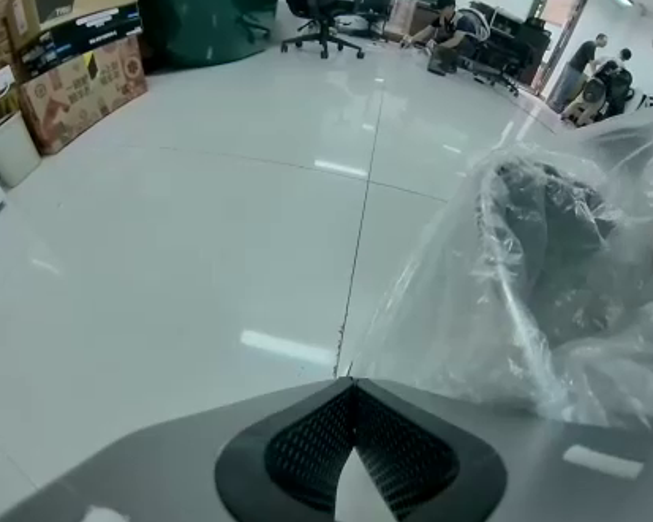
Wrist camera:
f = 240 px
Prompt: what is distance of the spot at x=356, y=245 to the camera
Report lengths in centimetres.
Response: Around 45.8 cm.

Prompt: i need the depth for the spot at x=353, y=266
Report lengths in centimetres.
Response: Around 43.0 cm.

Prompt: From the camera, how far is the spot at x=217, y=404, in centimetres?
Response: Around 28.3 cm.

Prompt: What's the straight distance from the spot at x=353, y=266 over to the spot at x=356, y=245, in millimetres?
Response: Around 49 mm.

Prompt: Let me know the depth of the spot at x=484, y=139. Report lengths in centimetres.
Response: Around 92.3 cm.

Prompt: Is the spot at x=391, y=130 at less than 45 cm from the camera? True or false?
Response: False.

